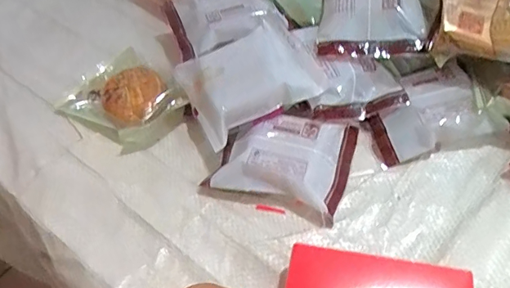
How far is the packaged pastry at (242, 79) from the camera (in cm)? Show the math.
Edges: (197, 120), (313, 57)
Actual size ≈ 12.9 cm
Size in the image = √((313 - 197)² + (120 - 57)²) = 132 px
Focal length ≈ 460 px
Distance from the camera = focal length · actual size / size in the image = 460 · 12.9 / 132 = 45.0 cm
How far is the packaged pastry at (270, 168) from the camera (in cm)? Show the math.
Edges: (226, 144), (347, 182)
Actual size ≈ 11.9 cm
Size in the image = √((347 - 226)² + (182 - 144)²) = 127 px
Distance from the camera = focal length · actual size / size in the image = 460 · 11.9 / 127 = 43.1 cm
